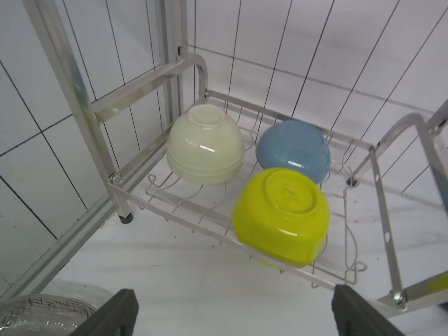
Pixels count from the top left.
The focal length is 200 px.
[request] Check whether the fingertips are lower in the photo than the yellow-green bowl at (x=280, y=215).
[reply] Yes.
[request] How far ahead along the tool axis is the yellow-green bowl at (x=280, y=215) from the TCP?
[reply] Approx. 96 mm.
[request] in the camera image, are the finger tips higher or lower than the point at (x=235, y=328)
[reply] Higher.
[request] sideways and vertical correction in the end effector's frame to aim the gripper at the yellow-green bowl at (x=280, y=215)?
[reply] 56 mm to the right / 28 mm down.
